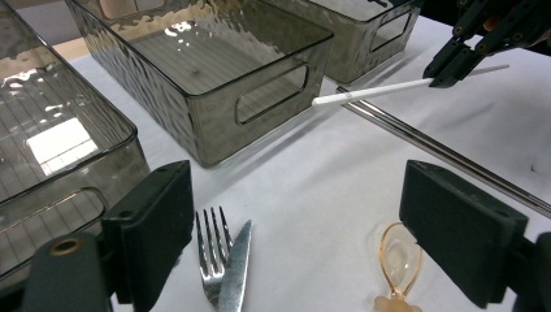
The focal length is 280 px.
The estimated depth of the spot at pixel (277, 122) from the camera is twenty-seven centimetres.
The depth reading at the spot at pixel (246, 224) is twenty centimetres.
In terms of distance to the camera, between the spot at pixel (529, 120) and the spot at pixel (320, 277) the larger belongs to the spot at pixel (529, 120).
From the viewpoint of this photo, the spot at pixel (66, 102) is twenty-eight centimetres away.
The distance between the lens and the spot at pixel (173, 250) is eight centimetres.
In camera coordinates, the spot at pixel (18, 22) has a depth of twenty-eight centimetres.
